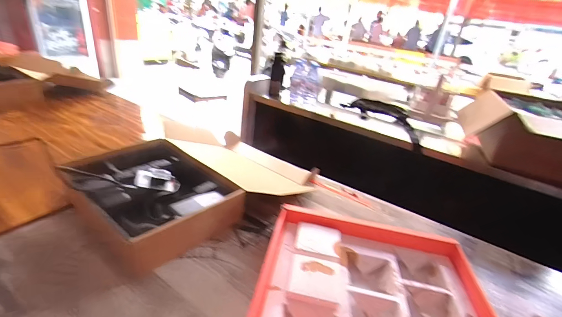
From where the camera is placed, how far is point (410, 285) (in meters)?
0.523

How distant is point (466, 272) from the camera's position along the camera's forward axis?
0.547 metres

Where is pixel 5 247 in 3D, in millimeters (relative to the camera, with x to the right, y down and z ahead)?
(-527, 170, 550)

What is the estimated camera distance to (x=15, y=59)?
1501 millimetres

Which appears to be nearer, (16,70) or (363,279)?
(363,279)

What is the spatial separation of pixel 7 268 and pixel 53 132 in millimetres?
660

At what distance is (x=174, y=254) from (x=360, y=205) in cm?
50.5

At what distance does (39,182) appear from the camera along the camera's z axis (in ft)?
2.393

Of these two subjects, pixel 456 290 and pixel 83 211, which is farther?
pixel 83 211

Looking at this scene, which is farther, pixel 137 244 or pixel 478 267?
pixel 478 267

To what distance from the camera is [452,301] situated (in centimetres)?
49.5

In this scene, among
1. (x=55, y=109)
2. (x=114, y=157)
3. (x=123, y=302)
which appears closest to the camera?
(x=123, y=302)

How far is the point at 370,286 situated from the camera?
0.556 metres

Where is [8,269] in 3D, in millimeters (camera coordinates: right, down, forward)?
(-475, 194, 502)

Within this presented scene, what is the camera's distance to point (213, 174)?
0.690 metres

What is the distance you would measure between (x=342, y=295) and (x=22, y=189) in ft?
2.575

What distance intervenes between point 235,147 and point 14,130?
75.2 centimetres

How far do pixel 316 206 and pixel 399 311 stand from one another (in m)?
0.361

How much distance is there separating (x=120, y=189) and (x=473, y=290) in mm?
730

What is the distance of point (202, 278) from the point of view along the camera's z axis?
530 mm

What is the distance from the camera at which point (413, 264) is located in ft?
1.979

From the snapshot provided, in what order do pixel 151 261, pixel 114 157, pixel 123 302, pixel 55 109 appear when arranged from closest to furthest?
pixel 123 302
pixel 151 261
pixel 114 157
pixel 55 109

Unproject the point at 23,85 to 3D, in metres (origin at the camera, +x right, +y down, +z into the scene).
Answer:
(-1.088, -0.307, 1.214)
